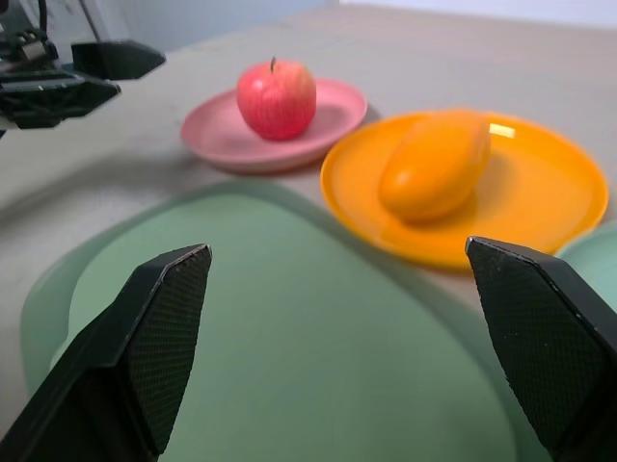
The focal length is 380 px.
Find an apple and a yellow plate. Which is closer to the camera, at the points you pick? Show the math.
Apple: at (277, 90), depth ≈ 33.7 cm
Yellow plate: at (519, 197), depth ≈ 26.1 cm
Comparison: 26.1 < 33.7
Closer: yellow plate
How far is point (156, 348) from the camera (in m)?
0.067
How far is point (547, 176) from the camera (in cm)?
27.2
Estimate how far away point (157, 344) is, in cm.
6.7
